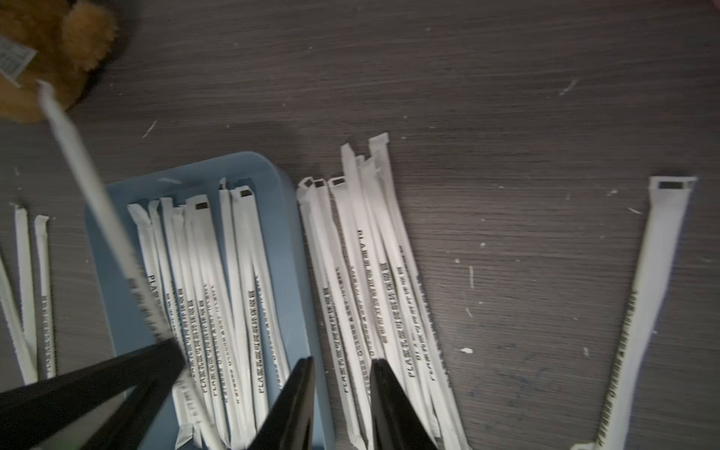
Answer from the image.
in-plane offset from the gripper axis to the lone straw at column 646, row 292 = 19.6 centimeters to the right, 2.4 centimeters down.
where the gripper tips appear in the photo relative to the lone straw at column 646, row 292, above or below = Below.
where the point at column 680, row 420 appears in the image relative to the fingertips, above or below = Below.
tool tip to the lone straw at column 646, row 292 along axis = 7.0 centimeters.
